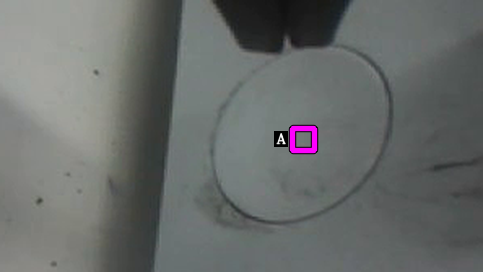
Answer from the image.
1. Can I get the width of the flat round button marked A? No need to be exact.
4 centimeters
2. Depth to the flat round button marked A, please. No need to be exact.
14 centimeters
